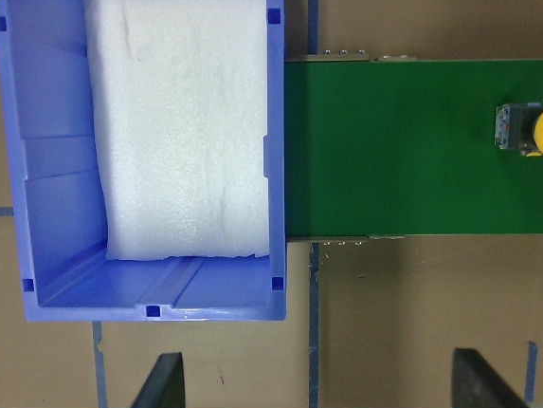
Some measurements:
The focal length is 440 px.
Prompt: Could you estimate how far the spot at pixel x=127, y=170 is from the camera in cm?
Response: 42.5 centimeters

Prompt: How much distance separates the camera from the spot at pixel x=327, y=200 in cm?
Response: 38.3 centimeters

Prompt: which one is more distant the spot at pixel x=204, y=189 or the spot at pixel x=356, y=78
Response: the spot at pixel x=204, y=189

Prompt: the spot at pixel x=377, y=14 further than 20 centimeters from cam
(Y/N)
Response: Y

